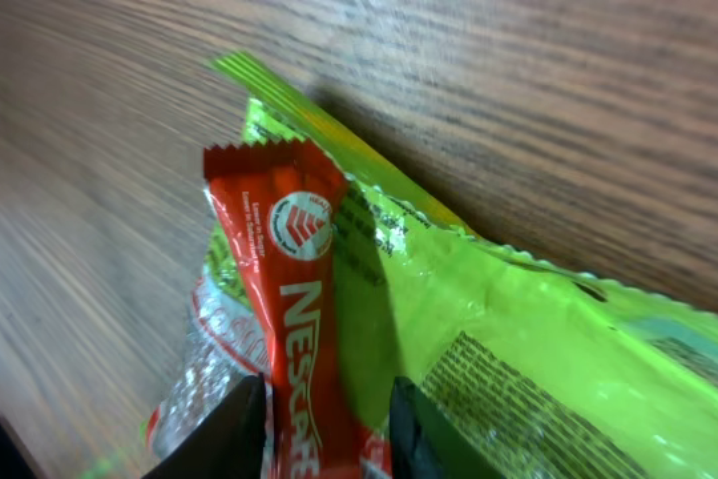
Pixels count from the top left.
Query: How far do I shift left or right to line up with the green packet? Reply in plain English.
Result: Estimate: 0.051m right.
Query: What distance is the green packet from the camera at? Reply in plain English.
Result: The camera is 0.082m from the green packet.
